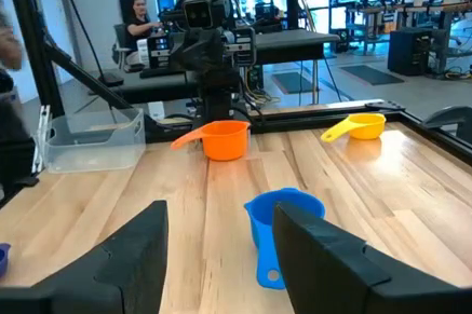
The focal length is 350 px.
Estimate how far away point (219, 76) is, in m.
0.68
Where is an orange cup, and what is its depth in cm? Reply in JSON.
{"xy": [220, 137], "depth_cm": 61.0}
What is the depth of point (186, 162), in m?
0.65
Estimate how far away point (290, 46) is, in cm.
106.1
